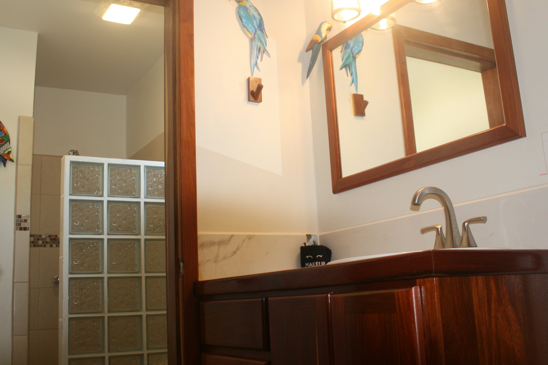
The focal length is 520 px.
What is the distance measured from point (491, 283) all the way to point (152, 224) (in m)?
2.65

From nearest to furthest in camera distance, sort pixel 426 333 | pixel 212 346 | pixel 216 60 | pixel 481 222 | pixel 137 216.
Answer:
pixel 426 333 → pixel 481 222 → pixel 212 346 → pixel 216 60 → pixel 137 216

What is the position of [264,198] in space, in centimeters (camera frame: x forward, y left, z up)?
(200, 4, -6)

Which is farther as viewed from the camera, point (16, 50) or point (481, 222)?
point (16, 50)

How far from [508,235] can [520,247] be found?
0.05 metres

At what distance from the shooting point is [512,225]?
4.39 ft

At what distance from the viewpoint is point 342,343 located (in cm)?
104

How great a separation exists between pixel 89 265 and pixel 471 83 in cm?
245

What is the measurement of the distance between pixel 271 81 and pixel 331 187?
49 centimetres

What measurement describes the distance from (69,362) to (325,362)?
2380mm

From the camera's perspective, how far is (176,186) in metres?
1.84

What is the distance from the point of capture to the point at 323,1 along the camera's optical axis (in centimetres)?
215

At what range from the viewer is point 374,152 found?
1824 mm

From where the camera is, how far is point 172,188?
1.86m

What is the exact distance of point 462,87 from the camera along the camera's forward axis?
1.51 meters

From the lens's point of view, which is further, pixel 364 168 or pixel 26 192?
pixel 26 192

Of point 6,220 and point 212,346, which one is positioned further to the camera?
point 6,220

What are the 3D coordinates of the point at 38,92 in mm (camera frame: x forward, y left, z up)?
(3902, 1793, 687)

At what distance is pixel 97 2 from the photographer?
2.90m

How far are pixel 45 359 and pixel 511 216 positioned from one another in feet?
10.1

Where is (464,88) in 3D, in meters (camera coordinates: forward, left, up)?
(1.51, -0.54, 0.27)

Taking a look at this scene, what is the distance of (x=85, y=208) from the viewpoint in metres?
3.14

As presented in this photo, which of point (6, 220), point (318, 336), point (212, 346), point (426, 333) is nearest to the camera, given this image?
point (426, 333)
